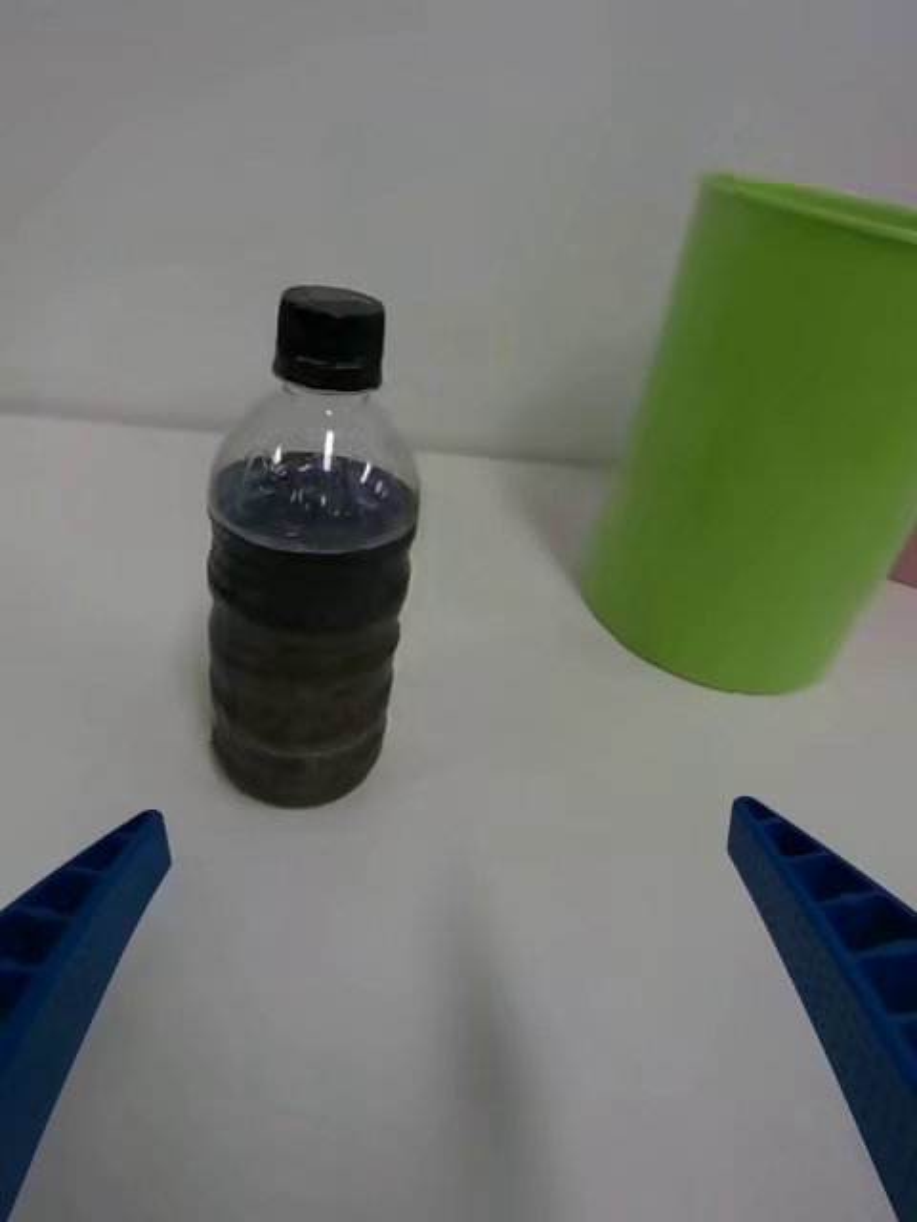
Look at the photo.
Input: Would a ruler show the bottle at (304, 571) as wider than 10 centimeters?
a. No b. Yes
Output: a
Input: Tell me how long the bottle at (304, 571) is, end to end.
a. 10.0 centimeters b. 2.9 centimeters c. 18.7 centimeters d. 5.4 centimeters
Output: c
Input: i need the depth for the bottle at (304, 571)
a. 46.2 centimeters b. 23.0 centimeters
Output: b
